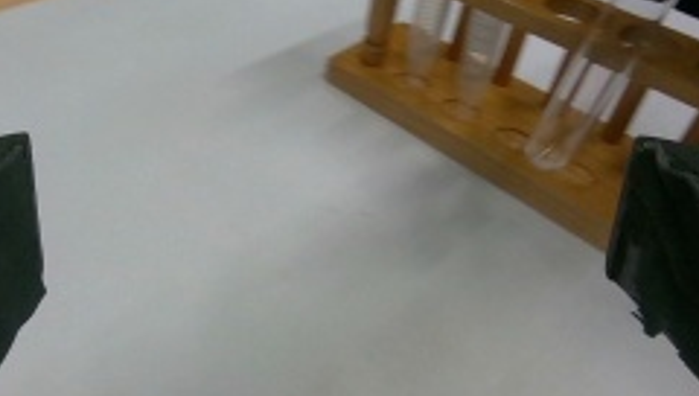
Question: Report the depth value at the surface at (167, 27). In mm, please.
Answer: 367 mm

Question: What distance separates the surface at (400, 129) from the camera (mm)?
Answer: 328 mm

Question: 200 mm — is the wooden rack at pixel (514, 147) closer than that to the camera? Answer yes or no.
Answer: no

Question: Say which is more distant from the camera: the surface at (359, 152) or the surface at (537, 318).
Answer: the surface at (359, 152)

